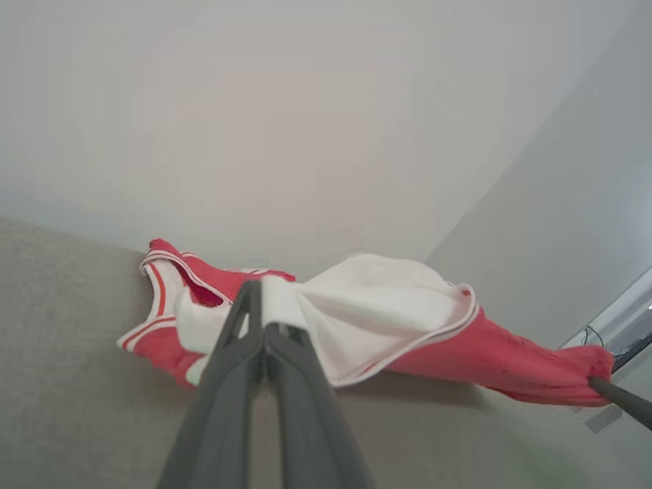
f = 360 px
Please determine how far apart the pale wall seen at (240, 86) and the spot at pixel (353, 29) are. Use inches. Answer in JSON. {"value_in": 6}
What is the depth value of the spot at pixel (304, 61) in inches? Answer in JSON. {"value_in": 17}
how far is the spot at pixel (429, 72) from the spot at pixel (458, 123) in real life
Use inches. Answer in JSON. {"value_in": 4}
